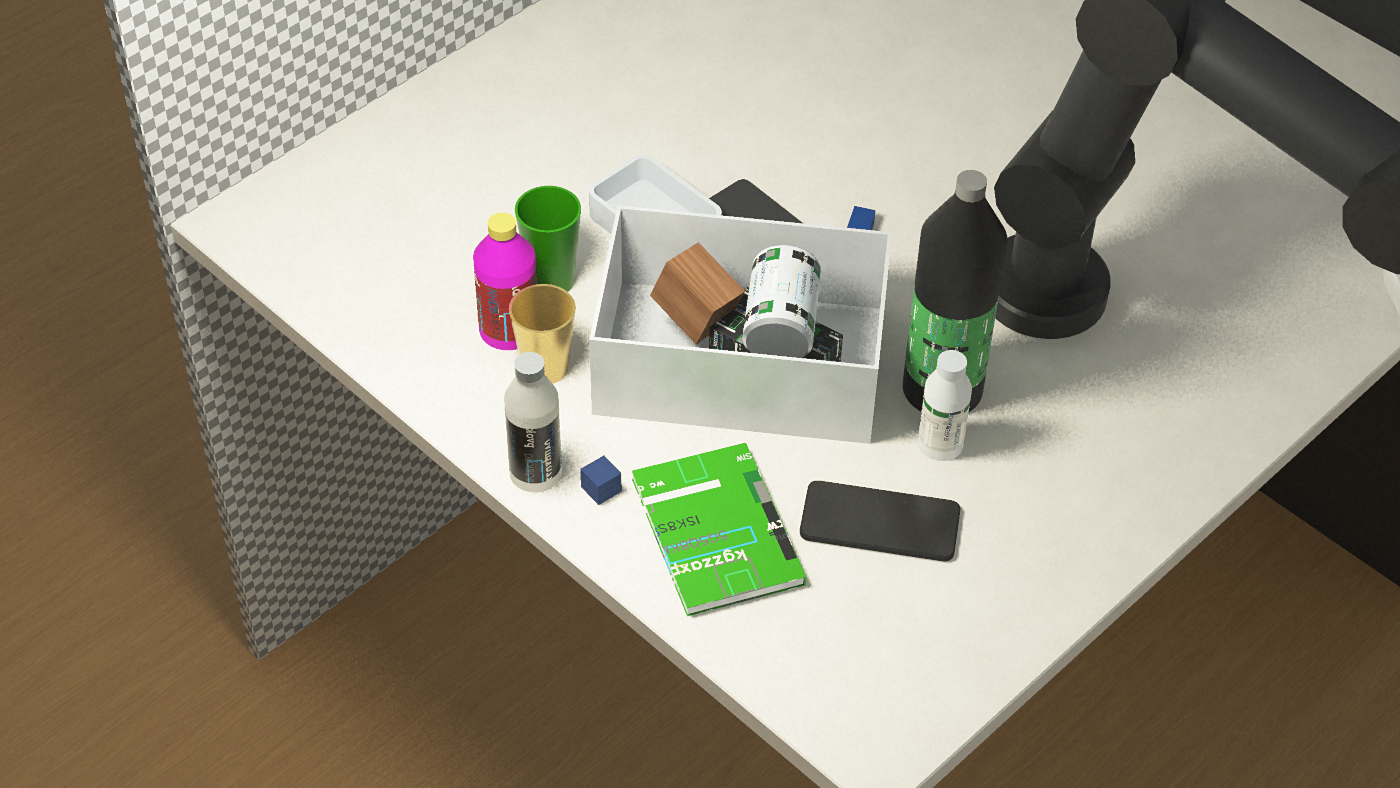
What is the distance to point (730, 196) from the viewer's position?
2744 mm

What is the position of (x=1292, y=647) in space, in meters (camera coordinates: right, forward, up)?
(0.856, 3.407, -0.366)

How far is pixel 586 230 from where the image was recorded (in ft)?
8.91

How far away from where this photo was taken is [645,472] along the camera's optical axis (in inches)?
96.94

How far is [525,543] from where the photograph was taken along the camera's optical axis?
11.513 ft

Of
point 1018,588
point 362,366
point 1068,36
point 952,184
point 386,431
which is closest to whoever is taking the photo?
point 1018,588

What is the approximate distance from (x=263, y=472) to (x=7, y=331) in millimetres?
869

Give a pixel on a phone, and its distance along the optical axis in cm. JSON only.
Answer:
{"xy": [880, 520], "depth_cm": 243.3}

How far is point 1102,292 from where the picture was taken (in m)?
2.62

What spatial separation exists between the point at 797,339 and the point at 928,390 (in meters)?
0.15

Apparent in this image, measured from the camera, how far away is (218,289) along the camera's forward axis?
2840 millimetres

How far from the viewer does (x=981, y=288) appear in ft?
7.84

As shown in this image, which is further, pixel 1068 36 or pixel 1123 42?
pixel 1068 36

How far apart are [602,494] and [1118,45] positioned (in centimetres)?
69.1

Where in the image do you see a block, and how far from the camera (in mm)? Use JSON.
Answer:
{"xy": [601, 480], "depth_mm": 2434}

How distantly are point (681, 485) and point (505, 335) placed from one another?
0.28m

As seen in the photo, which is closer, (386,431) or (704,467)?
(704,467)

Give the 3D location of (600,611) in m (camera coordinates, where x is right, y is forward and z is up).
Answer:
(-0.145, 3.430, -0.316)

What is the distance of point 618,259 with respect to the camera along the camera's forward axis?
8.523ft
